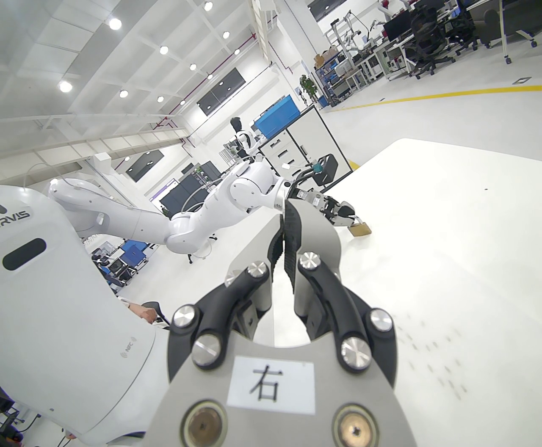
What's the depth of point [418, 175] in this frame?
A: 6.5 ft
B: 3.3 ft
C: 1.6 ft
C
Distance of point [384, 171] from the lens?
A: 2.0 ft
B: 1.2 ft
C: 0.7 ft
A
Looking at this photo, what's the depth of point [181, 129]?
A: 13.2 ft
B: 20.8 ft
B
